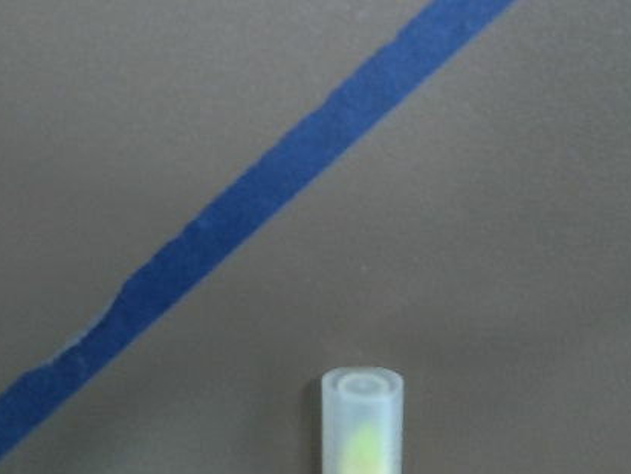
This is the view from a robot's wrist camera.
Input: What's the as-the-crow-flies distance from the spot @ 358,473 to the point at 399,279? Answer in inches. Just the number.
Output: 1.5
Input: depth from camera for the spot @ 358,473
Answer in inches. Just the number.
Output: 5.4
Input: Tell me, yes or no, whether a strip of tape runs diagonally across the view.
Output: Yes, a strip of tape runs diagonally across the view.
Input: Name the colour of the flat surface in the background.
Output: The surface is grey.
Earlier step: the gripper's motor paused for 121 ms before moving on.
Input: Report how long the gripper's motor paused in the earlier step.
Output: The gripper's motor paused for 121 ms.
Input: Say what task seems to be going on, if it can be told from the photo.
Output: The task isn't clear from this photo alone, though it may involve handling the translucent cylindrical object.
